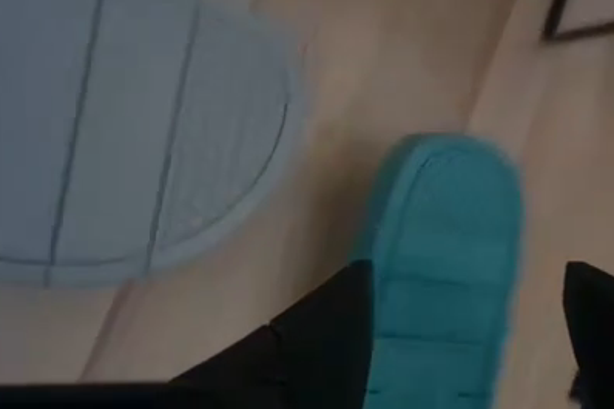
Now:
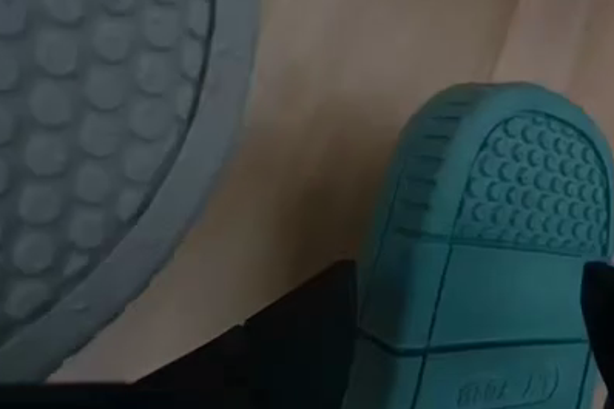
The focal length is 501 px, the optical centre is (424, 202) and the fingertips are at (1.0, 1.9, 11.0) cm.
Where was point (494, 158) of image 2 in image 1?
[426, 179]
